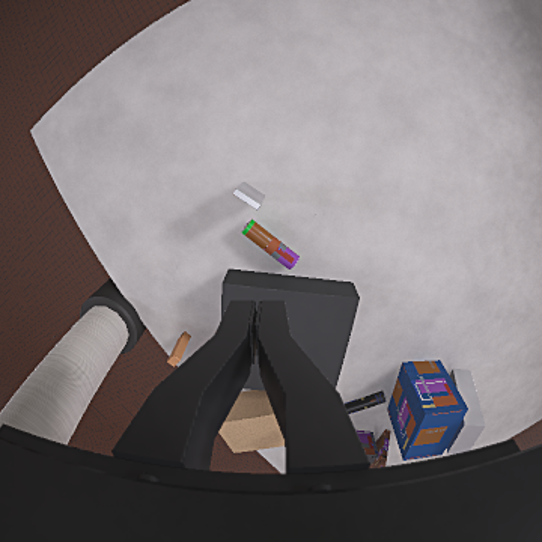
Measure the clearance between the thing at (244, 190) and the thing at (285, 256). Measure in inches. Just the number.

0.8

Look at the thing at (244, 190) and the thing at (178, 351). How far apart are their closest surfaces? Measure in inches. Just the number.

7.6

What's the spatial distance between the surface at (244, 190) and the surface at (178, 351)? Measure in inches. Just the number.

8.0

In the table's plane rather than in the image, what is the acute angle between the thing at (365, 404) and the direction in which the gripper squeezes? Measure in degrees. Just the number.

23

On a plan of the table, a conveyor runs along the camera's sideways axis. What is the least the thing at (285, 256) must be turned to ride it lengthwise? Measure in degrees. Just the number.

39

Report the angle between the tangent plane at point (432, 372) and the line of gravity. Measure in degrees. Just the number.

0

